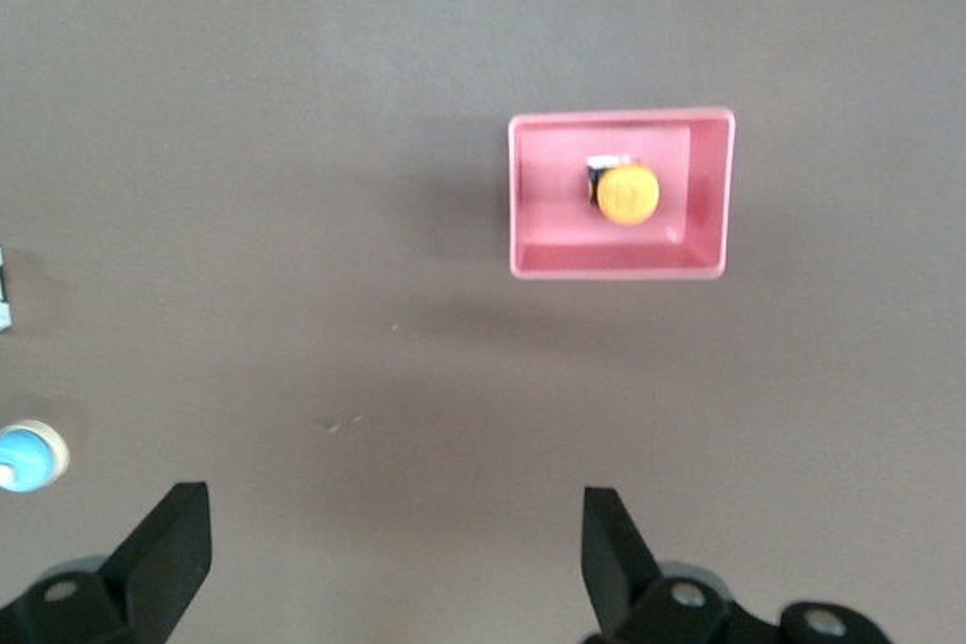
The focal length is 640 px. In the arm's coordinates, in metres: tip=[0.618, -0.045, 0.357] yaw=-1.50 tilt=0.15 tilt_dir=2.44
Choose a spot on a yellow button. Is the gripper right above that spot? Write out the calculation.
Yellow button: at (628, 188)
Spot straight below the gripper: (472, 248)
Offset right in the picture ~ 0.105 m
Offset up in the picture ~ 0.056 m
Picture right, in the arm's axes = (cos(yaw), sin(yaw)) = (cos(-1.50), sin(-1.50)) = (0.071, -0.997)
Picture up, in the arm's axes = (-sin(yaw), cos(yaw)) = (0.997, 0.071)
Move = offset right * picture right + offset up * picture up = 0.105 * (0.071, -0.997) + 0.056 * (0.997, 0.071) = (0.063, -0.101) m
New position = tip + move = (0.618, -0.045) + (0.063, -0.101) = (0.681, -0.146) m
Distance to move = sqrt(0.063**2 + (-0.101)**2) = 0.119 m
Lined up (within 0.02 m)? 0.119 >= 0.02, so no
